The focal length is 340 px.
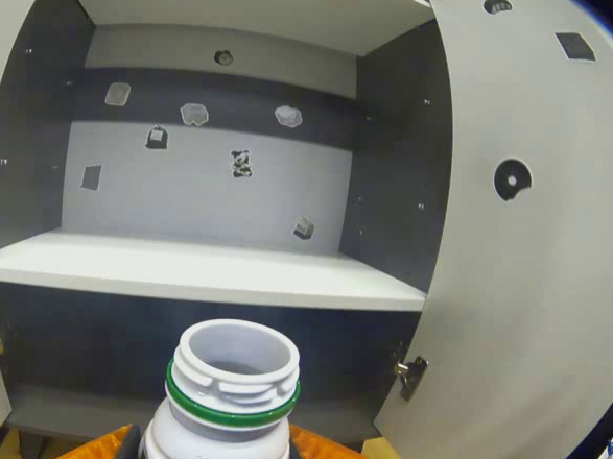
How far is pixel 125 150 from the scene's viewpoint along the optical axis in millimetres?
466

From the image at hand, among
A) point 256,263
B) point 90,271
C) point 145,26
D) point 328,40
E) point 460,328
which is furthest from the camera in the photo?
point 328,40

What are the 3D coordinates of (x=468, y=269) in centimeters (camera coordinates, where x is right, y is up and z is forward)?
(16.7, -3.8, 30.8)

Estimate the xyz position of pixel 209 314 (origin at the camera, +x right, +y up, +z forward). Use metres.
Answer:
(-0.146, -0.148, 0.479)

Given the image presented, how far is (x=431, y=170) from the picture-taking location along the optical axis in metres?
0.401

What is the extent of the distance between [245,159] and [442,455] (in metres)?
0.543

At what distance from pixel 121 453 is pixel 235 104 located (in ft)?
1.826

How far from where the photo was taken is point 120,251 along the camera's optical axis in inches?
13.03

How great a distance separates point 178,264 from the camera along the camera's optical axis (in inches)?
12.59

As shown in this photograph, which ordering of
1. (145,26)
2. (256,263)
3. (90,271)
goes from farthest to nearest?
(145,26), (256,263), (90,271)

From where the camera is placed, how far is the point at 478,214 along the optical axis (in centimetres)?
30.4

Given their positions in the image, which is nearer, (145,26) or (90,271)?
(90,271)

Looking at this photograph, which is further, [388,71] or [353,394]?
[388,71]

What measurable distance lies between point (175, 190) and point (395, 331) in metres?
0.404

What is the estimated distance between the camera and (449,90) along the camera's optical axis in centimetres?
34.9

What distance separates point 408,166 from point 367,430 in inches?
15.44

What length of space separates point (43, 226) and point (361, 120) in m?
0.562

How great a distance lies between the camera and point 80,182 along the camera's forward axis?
17.44 inches

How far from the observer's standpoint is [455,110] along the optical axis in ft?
1.112

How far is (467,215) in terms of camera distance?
1.051ft

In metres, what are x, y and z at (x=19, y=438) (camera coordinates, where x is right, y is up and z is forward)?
(-0.346, -0.303, 0.221)

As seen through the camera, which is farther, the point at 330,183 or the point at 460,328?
the point at 330,183

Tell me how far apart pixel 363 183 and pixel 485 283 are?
1.063 ft
